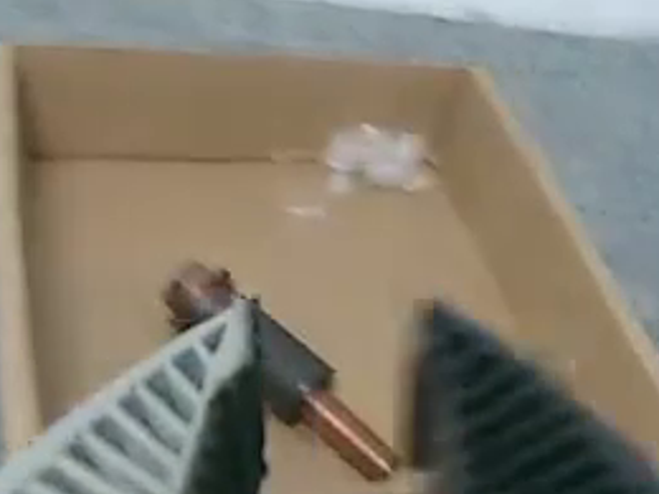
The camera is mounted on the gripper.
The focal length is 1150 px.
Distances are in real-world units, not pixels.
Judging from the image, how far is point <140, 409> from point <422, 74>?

Roughly 12.0 inches

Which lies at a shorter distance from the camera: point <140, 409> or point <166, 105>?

Point <140, 409>

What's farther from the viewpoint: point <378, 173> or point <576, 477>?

Point <378, 173>

